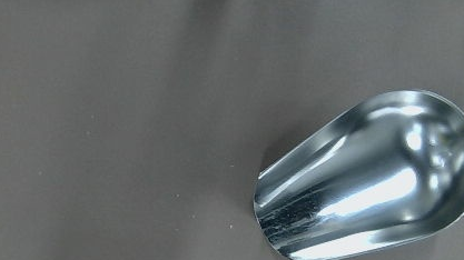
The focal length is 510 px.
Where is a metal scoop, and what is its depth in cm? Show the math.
Location: (388, 173)
Edge pixels: (406, 91), (439, 230)
Apparent size = √((439 - 406)² + (230 - 91)²) = 143 px
Real size ≈ 9.4 cm
Distance from the camera = focal length × real size / apparent size = 510 × 9.4 / 143 = 33.5 cm
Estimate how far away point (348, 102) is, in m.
0.37
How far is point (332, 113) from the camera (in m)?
0.37
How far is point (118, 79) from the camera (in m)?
0.37
